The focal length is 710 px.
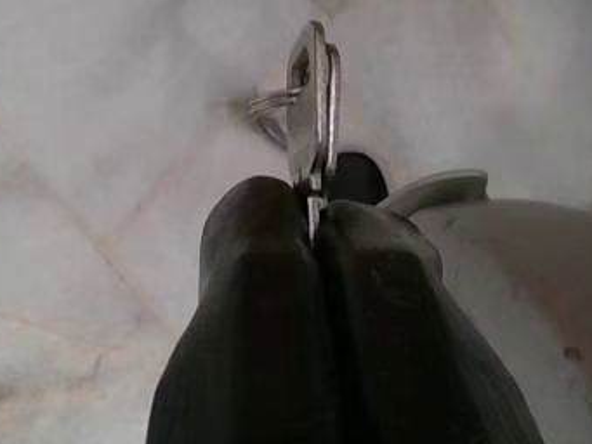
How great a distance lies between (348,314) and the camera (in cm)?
6.7

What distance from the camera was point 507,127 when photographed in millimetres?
638

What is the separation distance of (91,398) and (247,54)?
34.3 centimetres

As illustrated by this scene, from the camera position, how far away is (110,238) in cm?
62.7

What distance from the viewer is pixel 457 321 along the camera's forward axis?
67 millimetres

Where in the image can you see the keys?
[309,103]

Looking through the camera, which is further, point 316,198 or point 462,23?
point 462,23

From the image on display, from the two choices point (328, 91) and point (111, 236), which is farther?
point (111, 236)

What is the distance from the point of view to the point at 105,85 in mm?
611

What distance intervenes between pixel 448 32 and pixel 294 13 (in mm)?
138

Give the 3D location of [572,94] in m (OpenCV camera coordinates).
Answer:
(0.247, -0.115, 0.638)

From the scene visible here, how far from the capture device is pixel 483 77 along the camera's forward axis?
630 millimetres

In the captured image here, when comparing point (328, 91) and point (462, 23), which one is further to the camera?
point (462, 23)

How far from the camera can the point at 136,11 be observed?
604 millimetres

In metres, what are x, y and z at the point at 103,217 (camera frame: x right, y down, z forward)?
(-0.174, -0.004, 0.625)

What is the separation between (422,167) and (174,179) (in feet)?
0.730

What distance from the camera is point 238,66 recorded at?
616mm
